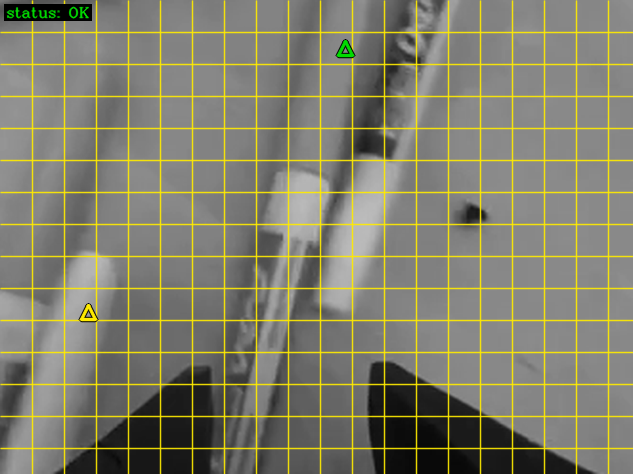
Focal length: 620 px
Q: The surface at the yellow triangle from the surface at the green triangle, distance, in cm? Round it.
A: 7cm.
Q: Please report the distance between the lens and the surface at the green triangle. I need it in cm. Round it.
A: 13cm.
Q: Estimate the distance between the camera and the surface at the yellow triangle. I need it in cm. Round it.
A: 11cm.
